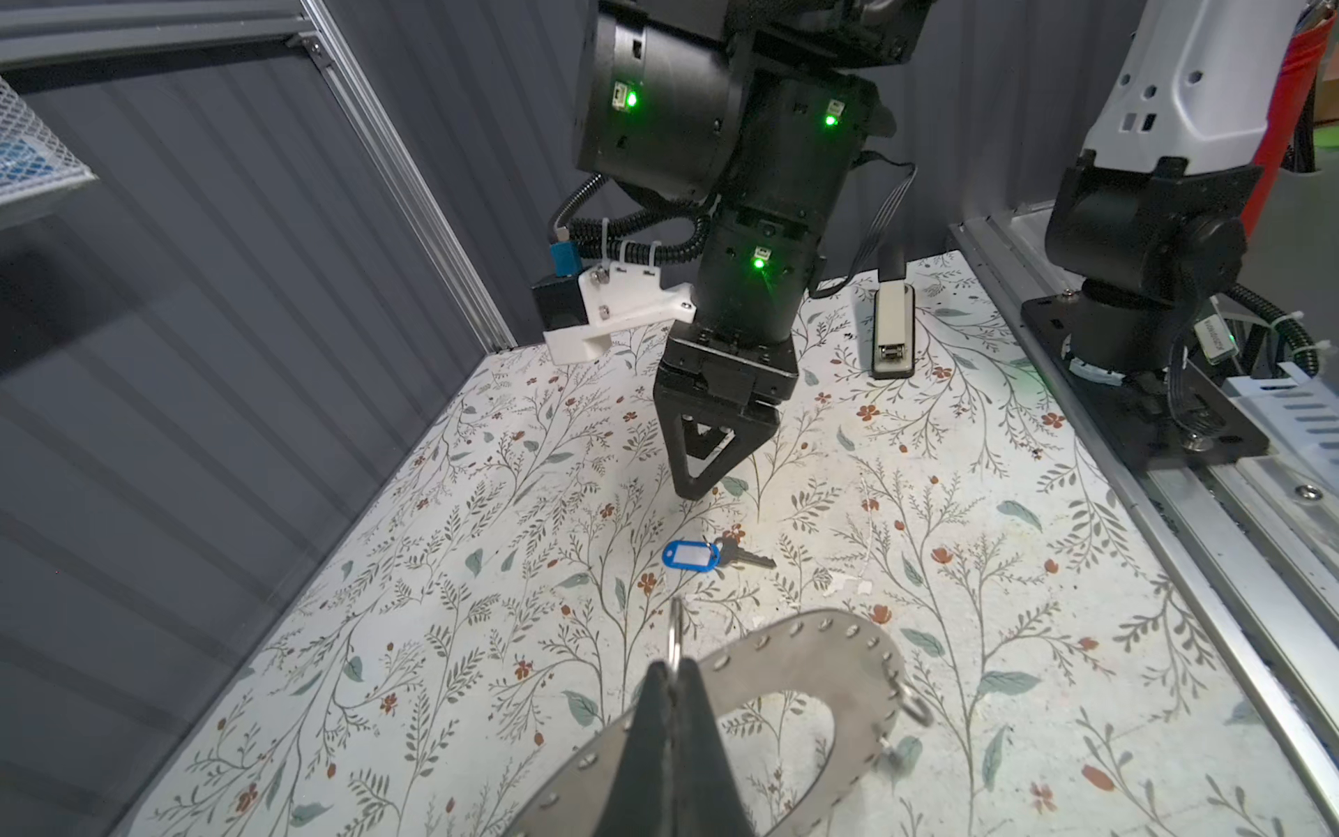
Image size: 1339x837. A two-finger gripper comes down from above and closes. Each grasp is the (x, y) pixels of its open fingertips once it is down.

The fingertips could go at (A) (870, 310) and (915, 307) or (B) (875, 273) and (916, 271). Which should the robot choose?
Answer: A

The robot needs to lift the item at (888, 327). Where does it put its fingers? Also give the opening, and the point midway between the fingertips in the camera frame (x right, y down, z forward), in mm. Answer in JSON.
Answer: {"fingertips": [[867, 316], [916, 311]], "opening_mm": 45, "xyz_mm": [224, -99, 475]}

